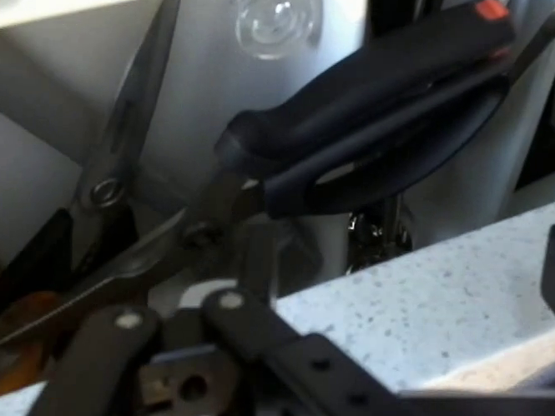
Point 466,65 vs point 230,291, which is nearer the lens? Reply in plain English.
Between point 466,65 and point 230,291, the one that comes first in depth is point 230,291.
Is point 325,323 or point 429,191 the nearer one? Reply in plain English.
The nearer to the camera, of point 325,323 and point 429,191, is point 325,323.
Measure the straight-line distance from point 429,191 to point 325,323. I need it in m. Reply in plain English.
The estimated distance from point 325,323 to point 429,191 is 0.184 metres.
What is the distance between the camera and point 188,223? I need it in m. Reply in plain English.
Judging by eye, point 188,223 is 0.235 metres from the camera.
